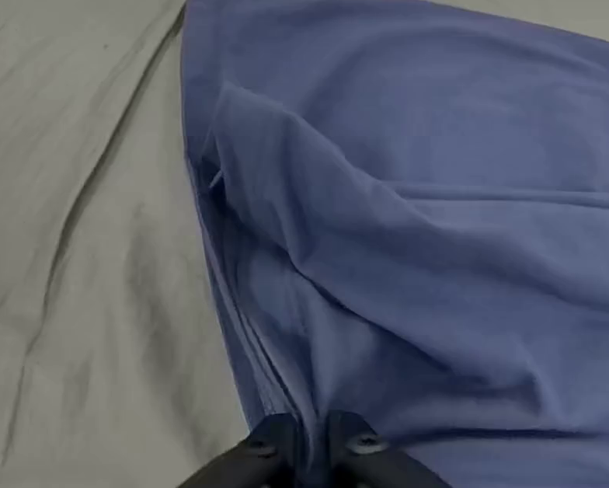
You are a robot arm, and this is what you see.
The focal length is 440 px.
Estimate depth: the spot at [413, 126]. Report lengths in millimetres.
Depth: 210mm.
How much further away from here is the spot at [208, 60] than the spot at [16, 286]? Report lengths in millimetres.
Around 68mm deeper.
What's the straight distance from the spot at [96, 381] over to the spot at [65, 391]? Report lengths in millimetres.
Just about 12mm.
If I drew a straight line from the spot at [356, 446] to the spot at [413, 126], how long would it be? Report lengths in millimetres.
roughly 166mm
I'm trying to figure out if the spot at [188, 225] or the spot at [65, 391] is closer to the camera. Which?
I'd say the spot at [65, 391].
Determine whether the spot at [356, 446] is positioned at a distance of less than 100mm from the camera. Answer yes or no.
Yes.
How much distance separates the camera from the spot at [96, 381]? Report lengths in millimetres.
Maybe 137mm.
